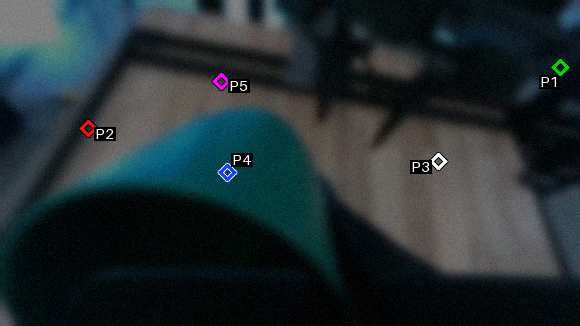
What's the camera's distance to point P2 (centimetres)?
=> 42.8 centimeters
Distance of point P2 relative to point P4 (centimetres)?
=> 46.2 centimeters
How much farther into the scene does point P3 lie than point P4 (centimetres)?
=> 41.7 centimeters
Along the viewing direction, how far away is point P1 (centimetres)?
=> 45.4 centimeters
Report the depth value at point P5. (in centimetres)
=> 50.8 centimeters
